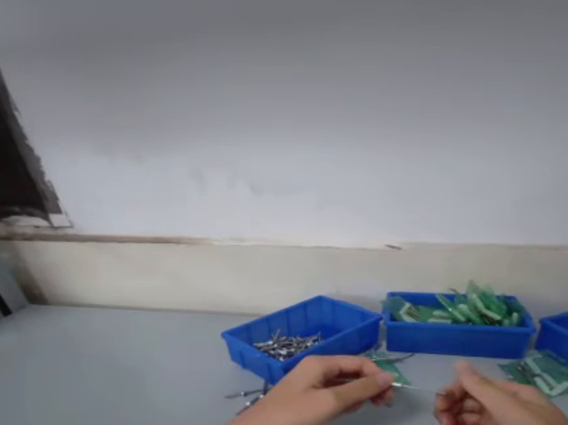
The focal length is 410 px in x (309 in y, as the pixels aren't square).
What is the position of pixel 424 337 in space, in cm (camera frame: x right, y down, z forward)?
(14.3, 16.4, 37.8)

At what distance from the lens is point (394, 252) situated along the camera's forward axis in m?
0.466

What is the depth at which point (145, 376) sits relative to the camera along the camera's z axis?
524 millimetres

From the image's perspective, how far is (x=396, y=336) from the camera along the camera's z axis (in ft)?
1.264

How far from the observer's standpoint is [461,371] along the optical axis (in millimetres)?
235

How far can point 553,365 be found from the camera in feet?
1.094

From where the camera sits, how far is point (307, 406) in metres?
0.207

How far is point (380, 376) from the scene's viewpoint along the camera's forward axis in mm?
233

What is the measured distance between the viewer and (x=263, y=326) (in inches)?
16.32

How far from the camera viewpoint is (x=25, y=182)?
1.926ft

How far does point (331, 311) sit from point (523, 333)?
0.665ft

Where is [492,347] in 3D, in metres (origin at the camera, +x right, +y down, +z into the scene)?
(0.212, 0.175, 0.366)

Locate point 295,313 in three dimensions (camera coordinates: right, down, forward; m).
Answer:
(0.012, 0.148, 0.439)
